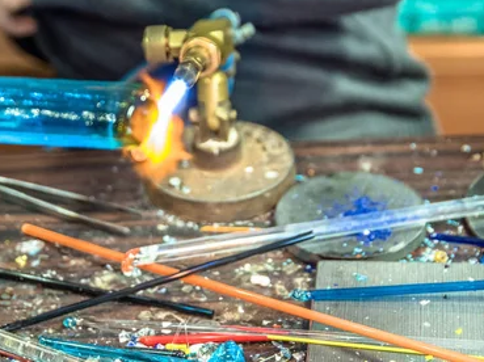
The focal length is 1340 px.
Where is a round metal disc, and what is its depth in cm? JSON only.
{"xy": [231, 181], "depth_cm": 99.2}
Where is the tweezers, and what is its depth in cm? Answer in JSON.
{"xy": [24, 198], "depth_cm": 101.2}
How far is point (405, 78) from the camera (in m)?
1.181
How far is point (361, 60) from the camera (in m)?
1.135
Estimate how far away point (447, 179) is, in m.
0.999
